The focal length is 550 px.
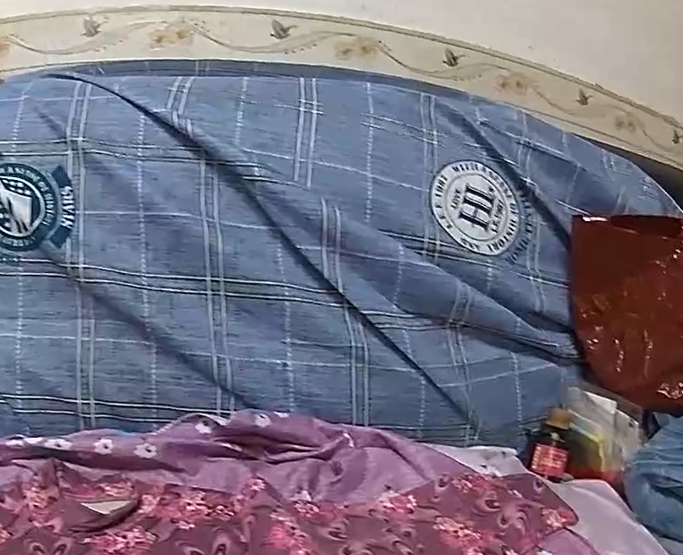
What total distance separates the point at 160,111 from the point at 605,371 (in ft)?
2.116

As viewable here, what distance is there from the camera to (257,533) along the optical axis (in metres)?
0.415

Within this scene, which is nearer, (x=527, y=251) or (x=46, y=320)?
(x=46, y=320)

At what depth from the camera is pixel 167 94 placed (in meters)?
0.616

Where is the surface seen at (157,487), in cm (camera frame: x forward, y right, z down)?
(49.2, -18.1, 20.4)

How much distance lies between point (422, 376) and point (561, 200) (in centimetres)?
34.6

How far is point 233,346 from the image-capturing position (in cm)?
59.1

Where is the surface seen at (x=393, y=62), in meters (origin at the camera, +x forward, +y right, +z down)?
(0.916, 0.098, -0.383)

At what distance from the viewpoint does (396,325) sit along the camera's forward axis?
2.120 ft

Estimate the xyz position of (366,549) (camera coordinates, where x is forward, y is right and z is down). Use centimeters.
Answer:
(43.5, 2.6, 23.3)

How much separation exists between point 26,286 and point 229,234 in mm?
236

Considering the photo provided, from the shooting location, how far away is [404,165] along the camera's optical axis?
0.685 m

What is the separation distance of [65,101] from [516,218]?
1.936 feet

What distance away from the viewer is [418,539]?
459mm

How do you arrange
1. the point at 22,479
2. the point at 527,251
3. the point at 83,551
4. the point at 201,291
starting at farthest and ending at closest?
the point at 527,251 → the point at 201,291 → the point at 22,479 → the point at 83,551

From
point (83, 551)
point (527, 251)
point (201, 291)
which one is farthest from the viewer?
point (527, 251)

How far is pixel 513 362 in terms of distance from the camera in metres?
0.697

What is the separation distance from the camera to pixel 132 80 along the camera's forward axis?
61.0 centimetres

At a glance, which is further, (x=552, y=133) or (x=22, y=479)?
(x=552, y=133)

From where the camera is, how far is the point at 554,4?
1.044m

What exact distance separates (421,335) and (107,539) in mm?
420

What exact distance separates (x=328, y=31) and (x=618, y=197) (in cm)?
52.5

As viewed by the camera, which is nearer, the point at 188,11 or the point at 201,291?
the point at 201,291
